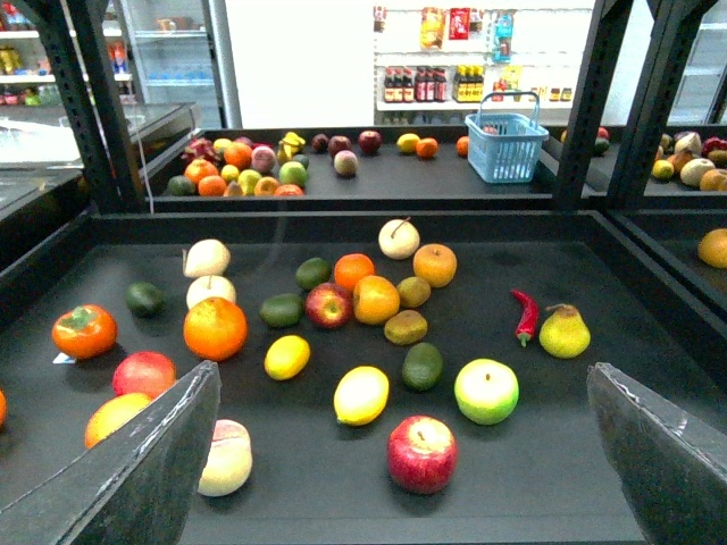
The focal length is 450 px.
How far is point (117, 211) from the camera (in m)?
1.079
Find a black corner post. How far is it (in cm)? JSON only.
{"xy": [609, 19], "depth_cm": 88.8}
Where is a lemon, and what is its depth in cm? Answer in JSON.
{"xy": [361, 391], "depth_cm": 58.4}
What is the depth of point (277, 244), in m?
1.066
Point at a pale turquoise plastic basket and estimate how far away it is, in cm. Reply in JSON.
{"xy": [503, 153], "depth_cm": 142.6}
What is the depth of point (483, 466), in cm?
54.4
